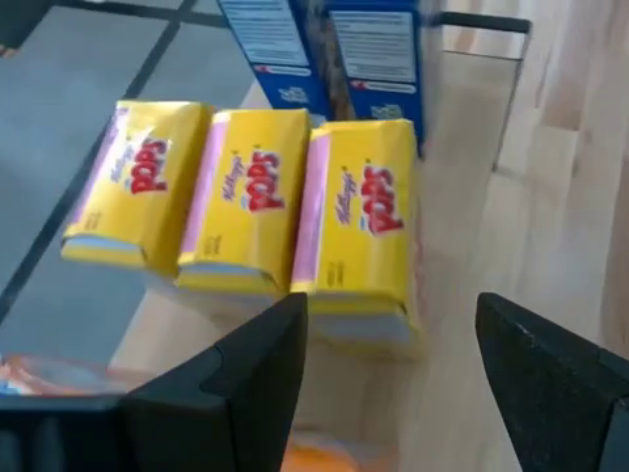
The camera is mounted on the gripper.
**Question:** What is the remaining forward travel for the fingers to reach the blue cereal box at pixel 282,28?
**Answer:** 0.146m

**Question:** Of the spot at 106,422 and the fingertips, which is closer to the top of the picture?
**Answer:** the fingertips

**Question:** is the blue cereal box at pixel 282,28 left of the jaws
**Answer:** yes

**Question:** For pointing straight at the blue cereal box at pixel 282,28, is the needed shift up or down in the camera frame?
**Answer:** up

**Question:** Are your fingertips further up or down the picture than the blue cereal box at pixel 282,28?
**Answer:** down

